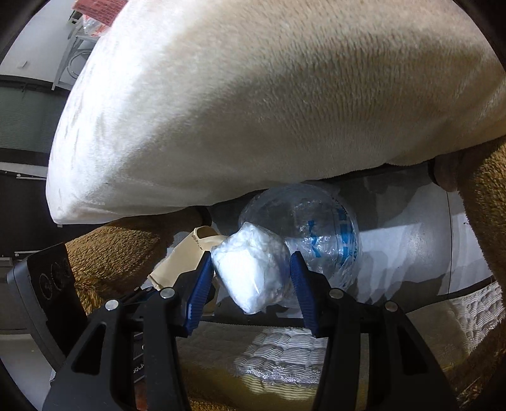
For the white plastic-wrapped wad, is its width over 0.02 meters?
yes

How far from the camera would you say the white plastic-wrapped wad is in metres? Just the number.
0.105

